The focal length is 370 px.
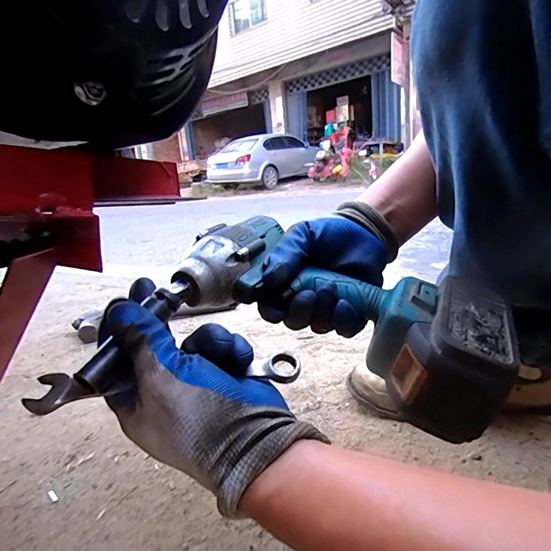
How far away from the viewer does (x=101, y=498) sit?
1.098 ft

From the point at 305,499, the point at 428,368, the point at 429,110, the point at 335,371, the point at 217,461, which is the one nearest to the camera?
the point at 305,499

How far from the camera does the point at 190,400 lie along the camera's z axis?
181 millimetres

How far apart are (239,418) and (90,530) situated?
225mm

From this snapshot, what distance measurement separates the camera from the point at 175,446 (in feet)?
0.597

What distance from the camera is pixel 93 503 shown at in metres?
0.330

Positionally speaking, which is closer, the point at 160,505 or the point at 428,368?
the point at 428,368

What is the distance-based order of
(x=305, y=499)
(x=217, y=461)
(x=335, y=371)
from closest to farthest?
1. (x=305, y=499)
2. (x=217, y=461)
3. (x=335, y=371)

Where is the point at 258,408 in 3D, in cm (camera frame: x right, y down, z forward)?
(-0.9, 7.0, 19.1)

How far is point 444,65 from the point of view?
0.733 ft

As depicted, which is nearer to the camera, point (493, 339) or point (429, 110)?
point (493, 339)

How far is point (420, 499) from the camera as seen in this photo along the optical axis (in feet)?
0.432

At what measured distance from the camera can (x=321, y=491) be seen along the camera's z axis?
14.9cm

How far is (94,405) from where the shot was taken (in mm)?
490

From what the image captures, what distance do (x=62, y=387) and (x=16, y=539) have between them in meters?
0.180

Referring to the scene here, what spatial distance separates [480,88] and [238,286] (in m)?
0.202

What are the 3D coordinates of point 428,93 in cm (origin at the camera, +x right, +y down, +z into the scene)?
(10.5, -12.4, 25.0)

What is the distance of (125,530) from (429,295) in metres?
0.307

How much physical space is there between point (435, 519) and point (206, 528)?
0.787ft

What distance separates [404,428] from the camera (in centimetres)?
40.8

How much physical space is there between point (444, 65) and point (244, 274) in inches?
7.55

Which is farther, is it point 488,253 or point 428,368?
point 488,253

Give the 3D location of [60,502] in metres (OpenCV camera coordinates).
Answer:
(-0.195, 0.205, 0.331)
